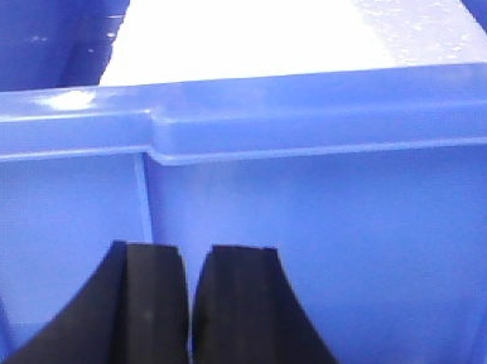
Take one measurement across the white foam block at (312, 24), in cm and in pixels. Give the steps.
Physical size ≈ 24.2 cm
Endpoints: (116, 37), (470, 15)
Size in the image = sqrt((470 - 116)^2 + (37 - 15)^2) = 355 px
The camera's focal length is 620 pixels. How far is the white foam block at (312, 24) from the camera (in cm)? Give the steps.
Depth = focal length * physical size / size in the image = 620 * 24.2 / 355 = 42.3 cm
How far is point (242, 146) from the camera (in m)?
0.17
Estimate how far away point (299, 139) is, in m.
0.17
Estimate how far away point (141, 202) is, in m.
0.20
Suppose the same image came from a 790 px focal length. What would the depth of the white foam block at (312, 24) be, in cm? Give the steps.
Depth = focal length * physical size / size in the image = 790 * 24.2 / 355 = 53.9 cm
